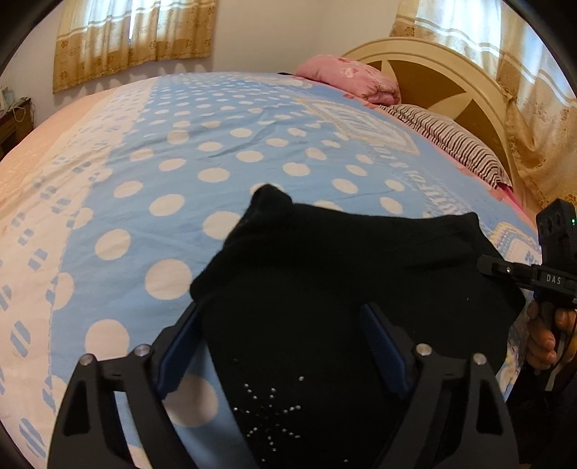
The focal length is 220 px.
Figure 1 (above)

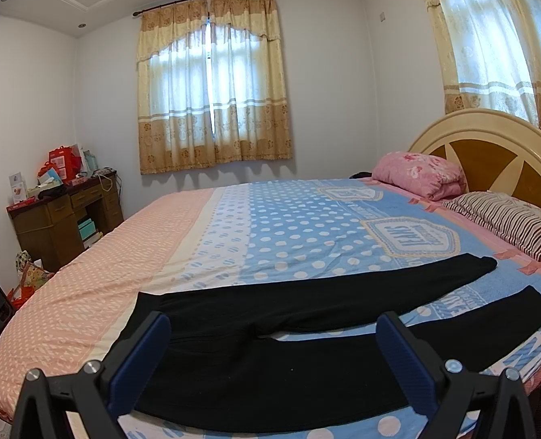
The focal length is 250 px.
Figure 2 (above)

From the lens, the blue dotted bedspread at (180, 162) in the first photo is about 21 centimeters away.
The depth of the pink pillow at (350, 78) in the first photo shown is 81 centimeters.
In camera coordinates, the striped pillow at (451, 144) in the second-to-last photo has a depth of 56 centimeters.
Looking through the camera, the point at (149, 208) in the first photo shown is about 16 centimeters away.
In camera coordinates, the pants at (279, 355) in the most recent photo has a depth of 32 centimeters.
